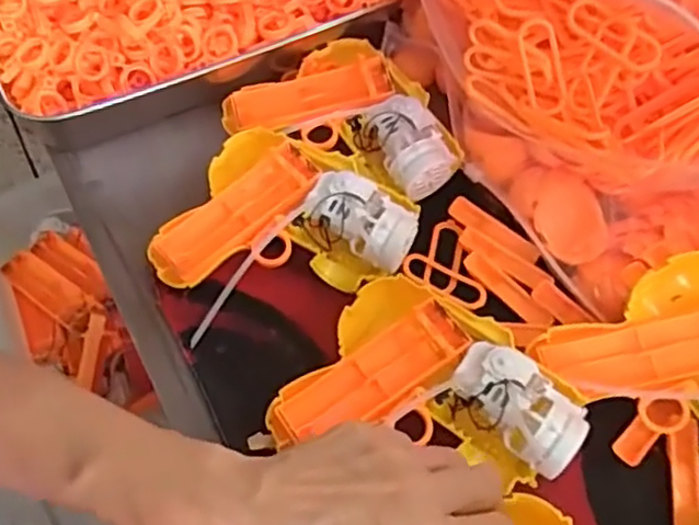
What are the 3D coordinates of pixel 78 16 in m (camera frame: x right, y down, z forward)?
(-0.184, -0.166, 0.454)

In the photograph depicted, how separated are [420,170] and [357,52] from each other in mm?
115

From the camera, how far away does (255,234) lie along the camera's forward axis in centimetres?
42.0

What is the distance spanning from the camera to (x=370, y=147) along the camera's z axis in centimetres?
48.2

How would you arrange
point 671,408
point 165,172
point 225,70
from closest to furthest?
point 671,408 < point 225,70 < point 165,172

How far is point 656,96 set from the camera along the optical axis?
1.321 ft

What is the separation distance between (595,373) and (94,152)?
0.350 metres

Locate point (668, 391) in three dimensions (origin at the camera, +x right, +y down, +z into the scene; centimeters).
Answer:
(16.7, 6.8, 39.8)

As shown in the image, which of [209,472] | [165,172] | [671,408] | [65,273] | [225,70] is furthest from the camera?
[65,273]

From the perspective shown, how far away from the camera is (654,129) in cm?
39.4

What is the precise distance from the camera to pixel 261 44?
1.551 ft

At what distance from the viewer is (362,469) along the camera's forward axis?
0.993 ft

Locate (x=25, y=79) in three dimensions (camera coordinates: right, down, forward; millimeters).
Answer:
(-216, -122, 445)

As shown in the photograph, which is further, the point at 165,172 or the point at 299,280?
the point at 165,172

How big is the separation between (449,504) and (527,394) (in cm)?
9.6

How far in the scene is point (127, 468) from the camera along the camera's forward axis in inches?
11.18

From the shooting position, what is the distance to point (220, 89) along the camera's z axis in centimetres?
49.1

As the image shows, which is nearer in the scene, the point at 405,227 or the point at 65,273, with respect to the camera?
the point at 405,227

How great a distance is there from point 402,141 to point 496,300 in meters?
0.115

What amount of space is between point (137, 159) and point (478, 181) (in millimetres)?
240

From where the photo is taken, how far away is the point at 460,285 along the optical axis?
0.446m

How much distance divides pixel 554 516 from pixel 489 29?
0.266 meters

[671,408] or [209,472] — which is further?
[671,408]
